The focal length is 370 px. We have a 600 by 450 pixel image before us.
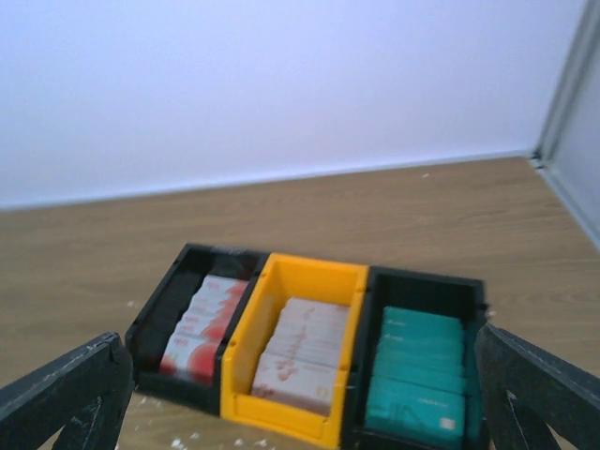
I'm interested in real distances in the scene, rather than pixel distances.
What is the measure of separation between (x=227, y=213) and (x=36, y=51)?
1.241 feet

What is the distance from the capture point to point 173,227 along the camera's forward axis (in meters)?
0.635

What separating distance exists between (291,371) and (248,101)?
0.428 metres

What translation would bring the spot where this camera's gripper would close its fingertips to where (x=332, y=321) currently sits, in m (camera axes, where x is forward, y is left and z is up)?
(0.341, -0.036, -0.080)

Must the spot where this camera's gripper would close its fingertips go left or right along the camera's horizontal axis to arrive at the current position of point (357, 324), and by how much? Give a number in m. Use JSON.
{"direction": "right", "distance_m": 0.055}

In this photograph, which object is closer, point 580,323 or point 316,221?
point 580,323

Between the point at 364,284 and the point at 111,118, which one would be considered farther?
the point at 111,118

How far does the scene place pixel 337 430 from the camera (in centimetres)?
32.7

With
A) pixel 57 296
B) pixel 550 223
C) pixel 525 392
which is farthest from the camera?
pixel 57 296

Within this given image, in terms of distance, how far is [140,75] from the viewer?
578mm

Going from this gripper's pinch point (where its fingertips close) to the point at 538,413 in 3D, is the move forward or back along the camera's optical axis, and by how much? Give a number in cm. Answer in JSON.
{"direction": "back", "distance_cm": 2.5}

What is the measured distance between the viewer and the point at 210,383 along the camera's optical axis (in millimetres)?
411

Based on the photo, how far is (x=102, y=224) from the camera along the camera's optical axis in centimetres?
67.1

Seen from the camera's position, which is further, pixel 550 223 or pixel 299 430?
pixel 550 223

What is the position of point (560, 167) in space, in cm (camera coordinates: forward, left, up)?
(62.2, -44.3, 10.1)

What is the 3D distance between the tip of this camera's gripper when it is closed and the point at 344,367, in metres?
0.260

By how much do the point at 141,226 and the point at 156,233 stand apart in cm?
4.3

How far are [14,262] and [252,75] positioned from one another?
522mm

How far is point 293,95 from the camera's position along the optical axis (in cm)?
60.0

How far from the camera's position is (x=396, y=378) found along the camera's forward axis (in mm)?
378

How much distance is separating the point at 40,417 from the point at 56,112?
0.712 metres

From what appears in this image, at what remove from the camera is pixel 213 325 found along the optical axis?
0.455 metres

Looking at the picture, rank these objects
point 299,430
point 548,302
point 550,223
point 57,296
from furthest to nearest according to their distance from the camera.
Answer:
point 57,296, point 550,223, point 548,302, point 299,430

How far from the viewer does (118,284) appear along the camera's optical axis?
0.558m

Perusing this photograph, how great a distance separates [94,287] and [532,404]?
0.613 meters

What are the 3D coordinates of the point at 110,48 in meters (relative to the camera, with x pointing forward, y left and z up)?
(0.550, 0.290, 0.270)

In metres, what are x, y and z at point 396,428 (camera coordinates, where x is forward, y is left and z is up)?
(0.349, -0.091, -0.194)
